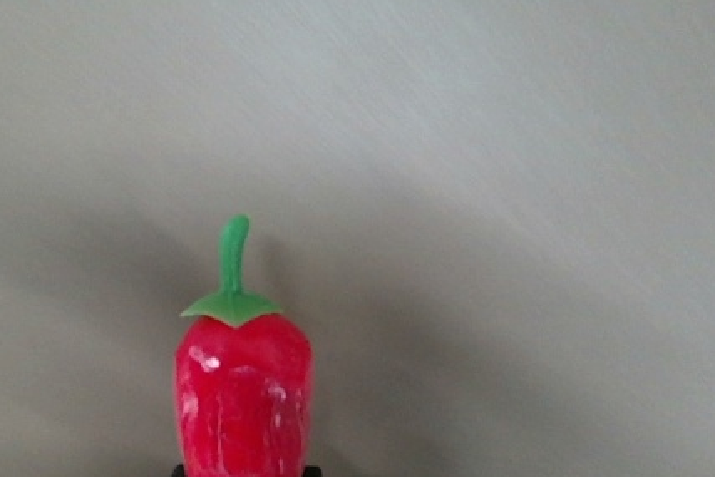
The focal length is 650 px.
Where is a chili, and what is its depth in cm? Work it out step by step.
Position in the image: (245, 404)
Edges: (178, 435), (307, 435)
Size in pixels = 307 - 178 = 129 px
Actual size ≈ 2.7 cm
Distance from the camera = focal length · actual size / size in pixels = 650 · 2.7 / 129 = 13.6 cm
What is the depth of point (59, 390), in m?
0.19
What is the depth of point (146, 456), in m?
0.19
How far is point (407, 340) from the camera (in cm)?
17.6
